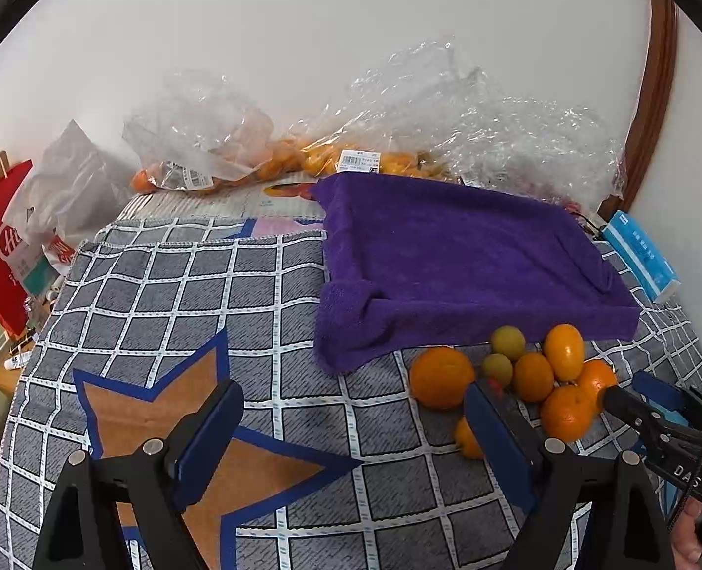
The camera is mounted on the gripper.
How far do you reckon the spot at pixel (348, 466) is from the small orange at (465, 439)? 0.066 metres.
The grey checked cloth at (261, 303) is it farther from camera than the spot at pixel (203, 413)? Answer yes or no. Yes.
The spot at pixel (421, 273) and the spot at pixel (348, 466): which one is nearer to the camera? The spot at pixel (348, 466).
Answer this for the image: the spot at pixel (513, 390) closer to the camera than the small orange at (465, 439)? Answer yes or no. No.
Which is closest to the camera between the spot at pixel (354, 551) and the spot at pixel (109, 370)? The spot at pixel (354, 551).
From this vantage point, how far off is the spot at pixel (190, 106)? 0.225 metres.
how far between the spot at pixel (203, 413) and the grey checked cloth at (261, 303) 0.145 metres.
